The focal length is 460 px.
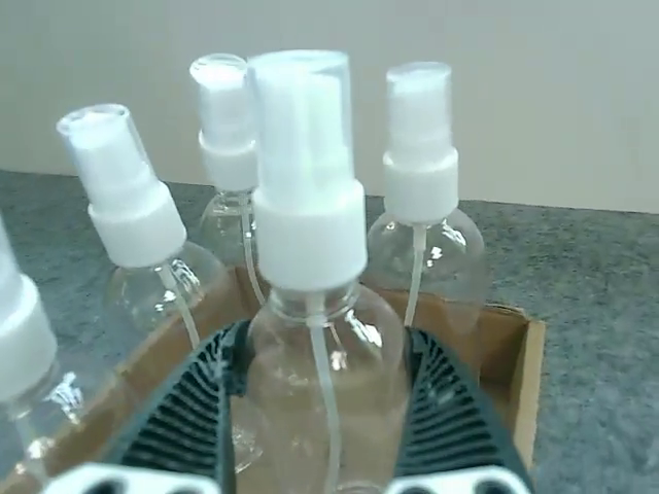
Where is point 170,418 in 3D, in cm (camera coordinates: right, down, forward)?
(-3.2, 3.2, 8.8)

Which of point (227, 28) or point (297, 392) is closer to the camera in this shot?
point (297, 392)

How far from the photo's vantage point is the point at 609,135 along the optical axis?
298 mm

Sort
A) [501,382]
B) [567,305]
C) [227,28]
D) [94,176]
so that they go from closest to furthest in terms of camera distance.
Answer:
[94,176], [501,382], [567,305], [227,28]

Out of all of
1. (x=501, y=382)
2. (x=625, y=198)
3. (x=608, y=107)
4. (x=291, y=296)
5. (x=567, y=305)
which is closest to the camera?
(x=291, y=296)

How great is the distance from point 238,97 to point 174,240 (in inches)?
1.89

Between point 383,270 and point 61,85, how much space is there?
41.9cm

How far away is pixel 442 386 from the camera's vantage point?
96mm

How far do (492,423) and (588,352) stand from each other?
16.0 centimetres

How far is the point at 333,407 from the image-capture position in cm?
10.4

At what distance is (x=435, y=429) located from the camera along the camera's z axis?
3.44 inches

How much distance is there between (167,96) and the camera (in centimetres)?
40.0

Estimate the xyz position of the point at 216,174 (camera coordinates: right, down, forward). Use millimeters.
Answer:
(-44, -26, 163)

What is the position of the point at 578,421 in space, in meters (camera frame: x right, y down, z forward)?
(0.097, 0.071, 0.190)

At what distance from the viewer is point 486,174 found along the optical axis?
13.35 inches

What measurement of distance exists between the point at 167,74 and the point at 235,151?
28.2 centimetres

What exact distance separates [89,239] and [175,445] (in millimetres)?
332

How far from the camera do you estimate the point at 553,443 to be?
0.183 meters

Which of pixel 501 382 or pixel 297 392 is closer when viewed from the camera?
pixel 297 392

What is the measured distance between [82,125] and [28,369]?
58 mm

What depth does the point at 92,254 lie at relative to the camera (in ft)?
1.140

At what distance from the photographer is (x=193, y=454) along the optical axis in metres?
0.083
